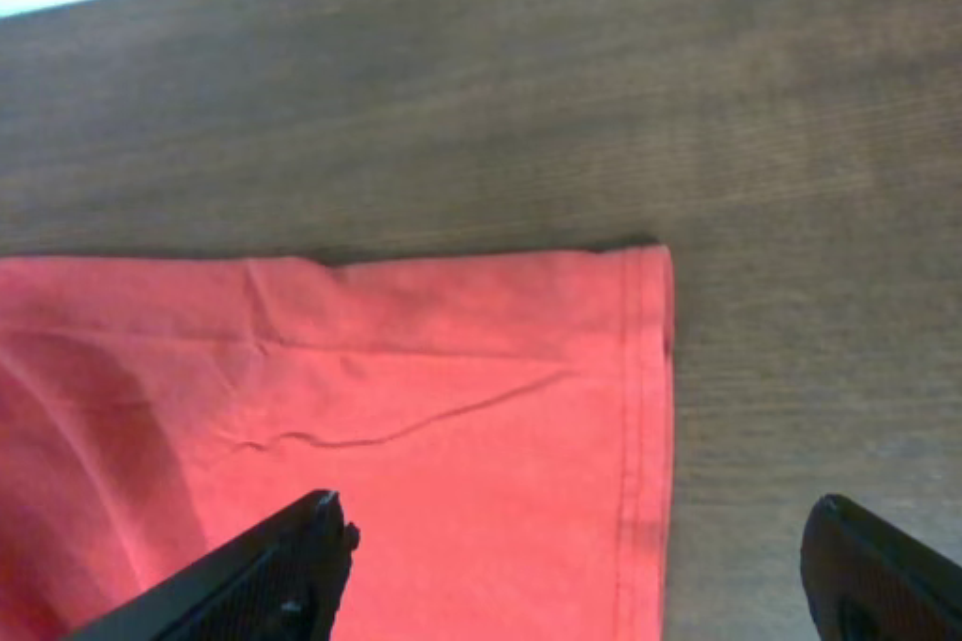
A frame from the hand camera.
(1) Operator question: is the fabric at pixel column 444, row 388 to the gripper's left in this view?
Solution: yes
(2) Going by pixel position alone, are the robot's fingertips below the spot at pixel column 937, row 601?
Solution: no
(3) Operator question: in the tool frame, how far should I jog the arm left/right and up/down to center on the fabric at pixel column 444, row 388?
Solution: 2.0in left, 2.1in down
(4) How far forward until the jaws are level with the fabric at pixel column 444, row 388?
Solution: 4.8in
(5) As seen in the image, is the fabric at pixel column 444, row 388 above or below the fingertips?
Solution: above
